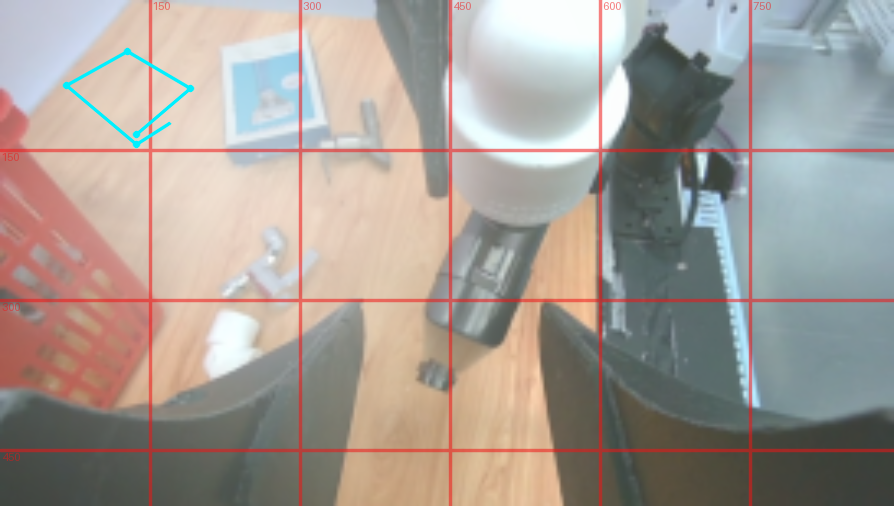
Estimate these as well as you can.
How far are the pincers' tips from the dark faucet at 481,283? About 2.8 cm from the dark faucet at 481,283.
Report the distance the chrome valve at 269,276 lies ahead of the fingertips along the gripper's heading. Roughly 16.9 cm ahead of the tips.
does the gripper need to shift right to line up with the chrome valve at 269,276 No
